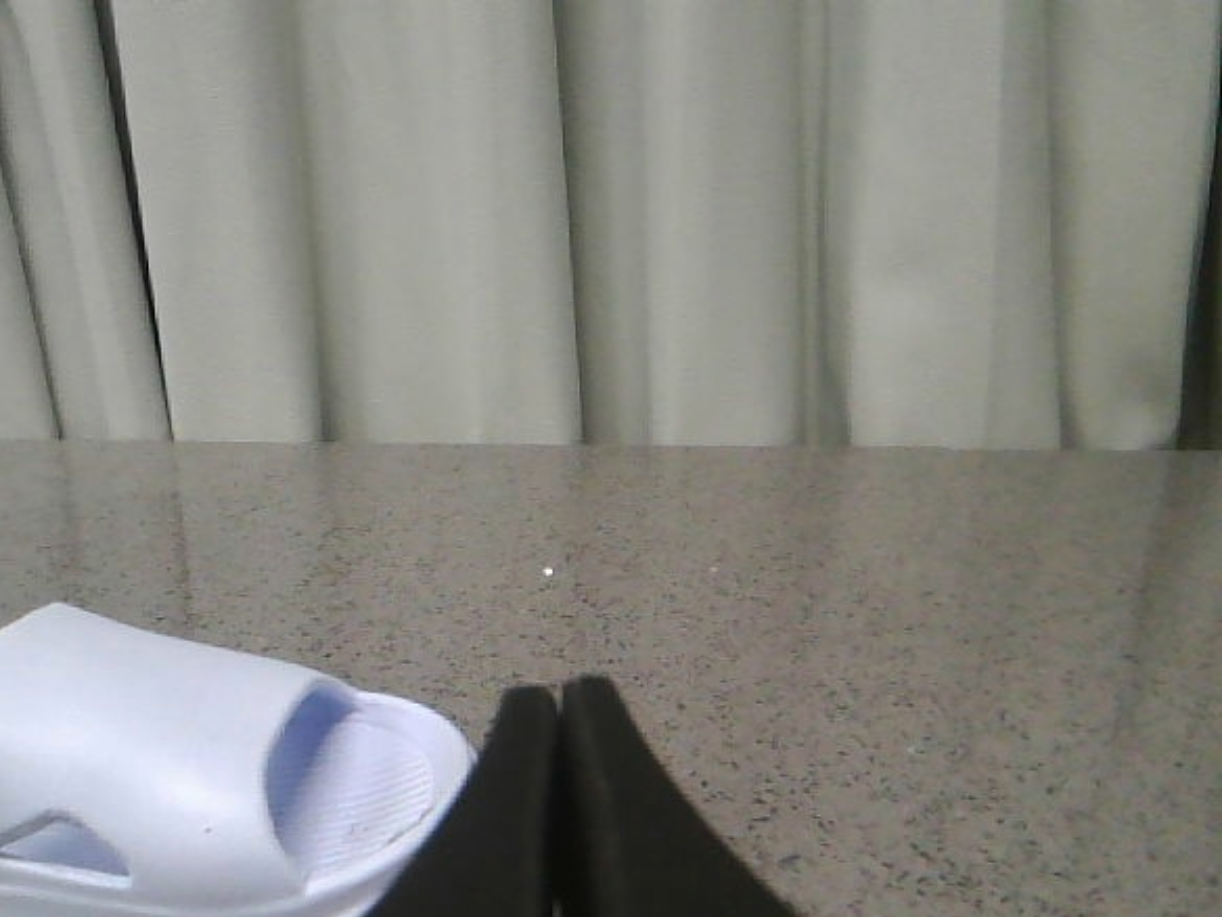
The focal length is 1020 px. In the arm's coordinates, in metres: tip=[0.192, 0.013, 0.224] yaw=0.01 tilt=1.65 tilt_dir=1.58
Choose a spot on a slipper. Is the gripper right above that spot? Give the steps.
Slipper: pixel (114, 788)
Going straight down, the gripper lands: below the image
Gap right in the image: about -0.101 m
Gap up in the image: about 0.099 m
Image right, in the arm's axes = (cos(yaw), sin(yaw)) = (cos(0.01), sin(0.01)) = (1.000, 0.010)
Image up, in the arm's axes = (-sin(yaw), cos(yaw)) = (-0.010, 1.000)
Move = gap right * image right + gap up * image up = -0.101 * (1.000, 0.010) + 0.099 * (-0.010, 1.000) = (-0.102, 0.098) m
New position = tip + move = (0.192, 0.013) + (-0.102, 0.098) = (0.090, 0.111) m
Distance to move = sqrt((-0.102)^2 + 0.098^2) = 0.141 m
Lined up (within 0.02 m)? 0.141 >= 0.02, so no
